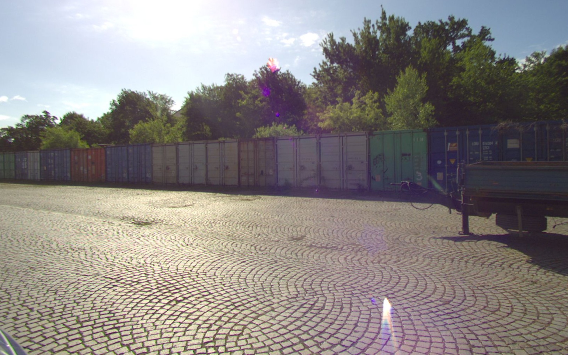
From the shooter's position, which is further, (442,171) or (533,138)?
(442,171)

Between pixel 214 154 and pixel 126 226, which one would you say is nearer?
pixel 126 226

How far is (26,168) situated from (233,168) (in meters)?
24.5

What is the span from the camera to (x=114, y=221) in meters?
10.7

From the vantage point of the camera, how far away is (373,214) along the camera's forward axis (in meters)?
9.78

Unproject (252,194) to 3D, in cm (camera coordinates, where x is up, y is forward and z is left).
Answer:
(-72, 1664, 139)

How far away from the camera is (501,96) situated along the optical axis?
32.5 meters

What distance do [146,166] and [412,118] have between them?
16.8 m

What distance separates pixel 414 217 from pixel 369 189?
622cm

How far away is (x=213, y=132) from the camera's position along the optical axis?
5105cm

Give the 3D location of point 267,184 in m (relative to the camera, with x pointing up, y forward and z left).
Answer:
(-0.33, 17.96, 0.77)

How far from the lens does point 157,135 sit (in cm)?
3213

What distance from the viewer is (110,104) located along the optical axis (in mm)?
60299

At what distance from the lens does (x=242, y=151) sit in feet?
63.6

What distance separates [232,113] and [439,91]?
2694 cm

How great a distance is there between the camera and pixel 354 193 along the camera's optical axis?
14969 millimetres

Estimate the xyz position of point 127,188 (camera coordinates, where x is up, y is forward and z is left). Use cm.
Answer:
(-62, 2169, 900)

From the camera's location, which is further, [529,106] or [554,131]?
[529,106]

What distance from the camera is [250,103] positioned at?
41010mm

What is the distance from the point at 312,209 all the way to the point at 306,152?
642 centimetres

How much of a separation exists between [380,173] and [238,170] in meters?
7.81

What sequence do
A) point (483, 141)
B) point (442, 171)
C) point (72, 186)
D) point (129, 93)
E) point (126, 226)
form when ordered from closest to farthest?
point (126, 226), point (483, 141), point (442, 171), point (72, 186), point (129, 93)

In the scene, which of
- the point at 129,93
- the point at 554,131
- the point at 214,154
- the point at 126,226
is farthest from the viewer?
the point at 129,93
